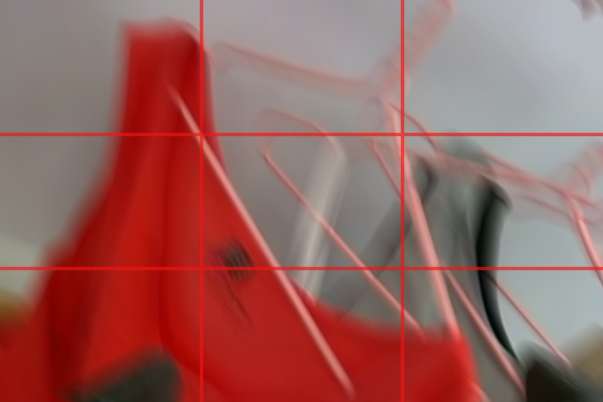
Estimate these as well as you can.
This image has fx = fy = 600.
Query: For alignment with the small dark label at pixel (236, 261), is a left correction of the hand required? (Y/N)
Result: Y
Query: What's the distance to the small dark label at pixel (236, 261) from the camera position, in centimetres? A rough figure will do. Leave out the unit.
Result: 35
